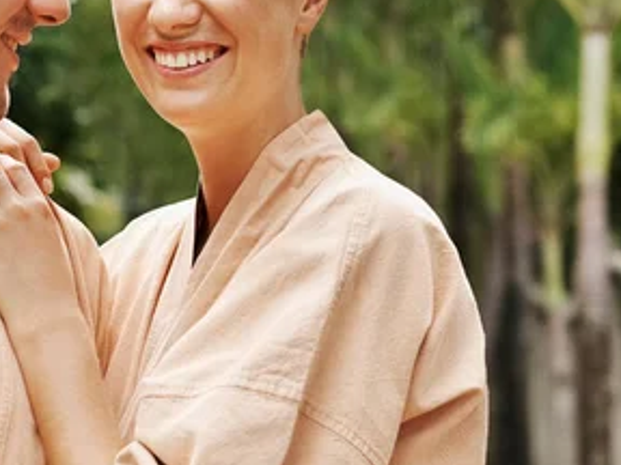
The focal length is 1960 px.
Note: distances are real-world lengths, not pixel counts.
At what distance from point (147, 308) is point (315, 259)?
0.37 m

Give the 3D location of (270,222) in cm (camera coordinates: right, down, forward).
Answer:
(-5, -1, 244)

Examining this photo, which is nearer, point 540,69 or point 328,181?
point 328,181

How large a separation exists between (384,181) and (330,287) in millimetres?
220

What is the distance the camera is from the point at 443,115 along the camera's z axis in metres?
15.2

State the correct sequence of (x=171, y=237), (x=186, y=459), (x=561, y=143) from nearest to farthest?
(x=186, y=459), (x=171, y=237), (x=561, y=143)

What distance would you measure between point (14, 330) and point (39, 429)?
0.13 metres

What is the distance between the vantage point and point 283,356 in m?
2.25

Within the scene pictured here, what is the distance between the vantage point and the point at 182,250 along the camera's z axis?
104 inches

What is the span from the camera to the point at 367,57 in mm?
14639

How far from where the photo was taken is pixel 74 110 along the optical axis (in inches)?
310

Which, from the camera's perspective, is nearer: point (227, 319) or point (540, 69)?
point (227, 319)

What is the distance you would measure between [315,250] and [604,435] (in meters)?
9.93

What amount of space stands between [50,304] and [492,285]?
13.7 m

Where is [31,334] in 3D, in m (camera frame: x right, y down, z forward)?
(-0.35, 0.13, 2.42)

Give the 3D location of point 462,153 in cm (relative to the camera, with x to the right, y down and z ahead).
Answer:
(125, -65, 1623)

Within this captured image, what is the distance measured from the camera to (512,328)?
15946mm

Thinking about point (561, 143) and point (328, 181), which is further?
point (561, 143)

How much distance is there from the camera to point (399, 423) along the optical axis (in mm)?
2315

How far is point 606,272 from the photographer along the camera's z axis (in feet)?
39.7

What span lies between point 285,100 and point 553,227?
12.2 meters

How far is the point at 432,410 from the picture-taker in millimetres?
2366

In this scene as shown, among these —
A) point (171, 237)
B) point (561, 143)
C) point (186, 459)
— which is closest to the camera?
point (186, 459)
